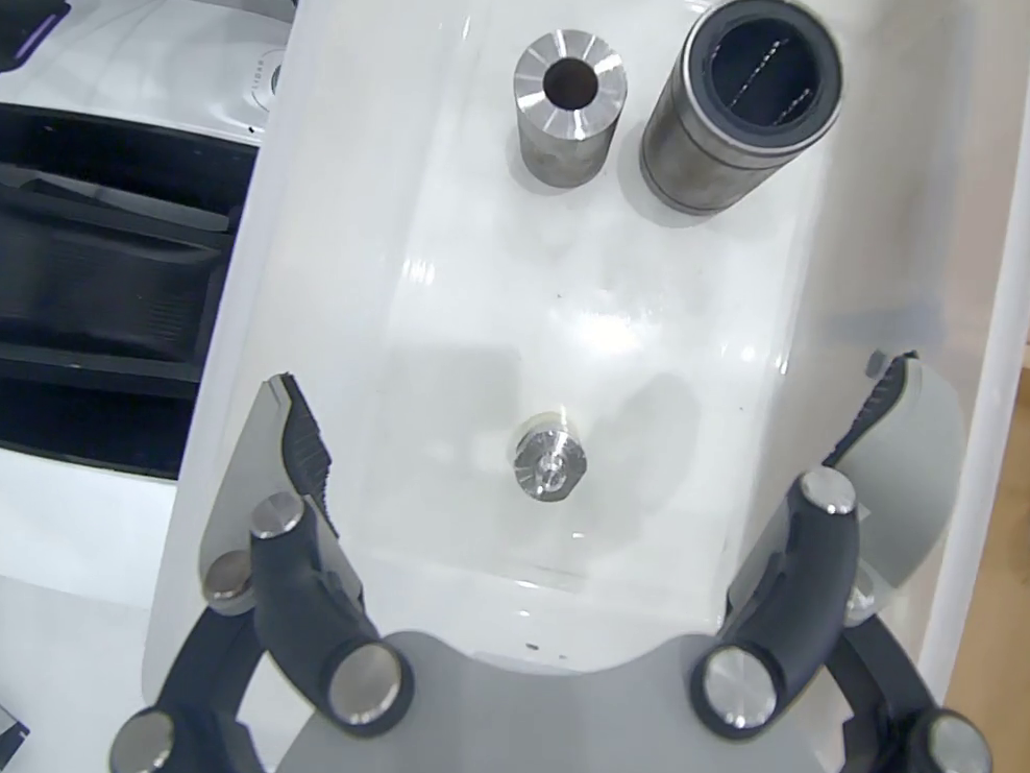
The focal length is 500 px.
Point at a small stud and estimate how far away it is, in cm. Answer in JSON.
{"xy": [549, 464], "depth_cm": 16.8}
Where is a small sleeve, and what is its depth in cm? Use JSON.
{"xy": [568, 110], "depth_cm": 17.5}
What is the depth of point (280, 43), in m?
0.460
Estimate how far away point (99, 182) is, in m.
0.549
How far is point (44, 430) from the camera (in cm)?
44.6
